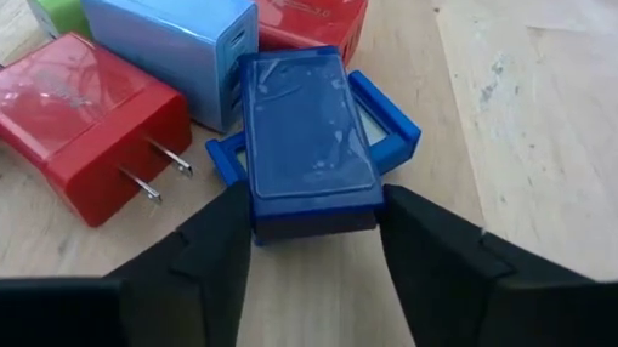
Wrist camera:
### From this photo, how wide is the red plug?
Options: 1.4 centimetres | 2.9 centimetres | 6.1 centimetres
6.1 centimetres

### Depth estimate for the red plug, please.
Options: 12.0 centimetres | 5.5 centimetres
12.0 centimetres

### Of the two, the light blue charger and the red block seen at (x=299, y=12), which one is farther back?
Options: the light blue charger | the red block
the red block

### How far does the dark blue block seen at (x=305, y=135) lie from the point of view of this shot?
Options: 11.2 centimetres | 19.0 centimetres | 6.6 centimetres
11.2 centimetres

